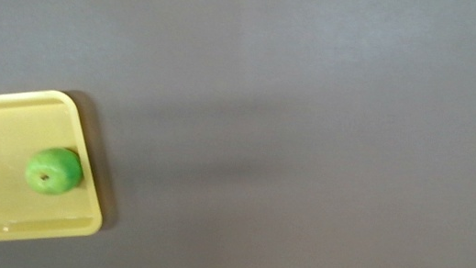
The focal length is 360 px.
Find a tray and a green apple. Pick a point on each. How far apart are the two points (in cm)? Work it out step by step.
Tray: pixel (27, 122), depth ~ 62.8 cm
Green apple: pixel (54, 170), depth ~ 58.1 cm
Gap in the image plane ~ 11.5 cm
Depth gap = 62.8 - 58.1 = 4.7 cm
Straight-line distance = sqrt(gap in the image plane**2 + depth gap**2) = sqrt(11.5**2 + 4.7**2) = 12.4 cm
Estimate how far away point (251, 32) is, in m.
0.574
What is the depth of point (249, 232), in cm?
66.9
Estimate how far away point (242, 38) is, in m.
0.577
